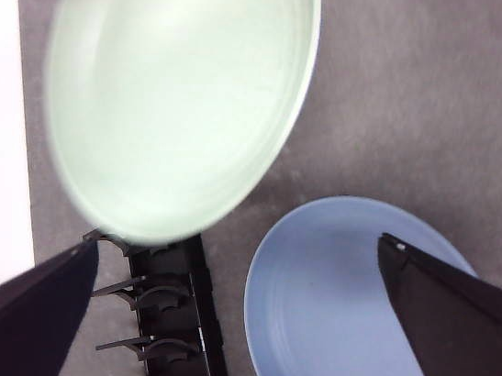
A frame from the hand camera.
### The light green plate located at column 182, row 49: left or right of the hand? Answer in JSON.
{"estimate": "left"}

### lateral/vertical alignment correction for the blue plate located at column 322, row 325
Give it in mm. Answer in JSON. Count right and up as positive.
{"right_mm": 68, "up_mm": -170}

